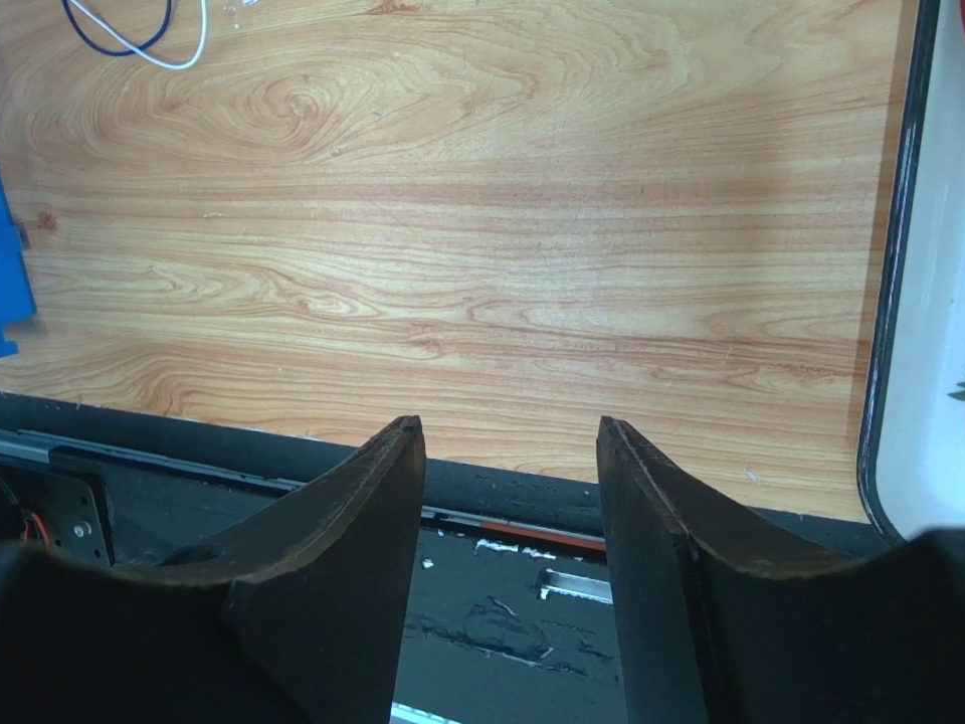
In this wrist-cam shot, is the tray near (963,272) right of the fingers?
Yes.
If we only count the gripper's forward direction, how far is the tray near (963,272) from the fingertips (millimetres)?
Around 73mm.
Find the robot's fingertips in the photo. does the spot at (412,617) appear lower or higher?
Lower.
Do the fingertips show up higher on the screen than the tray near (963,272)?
No.
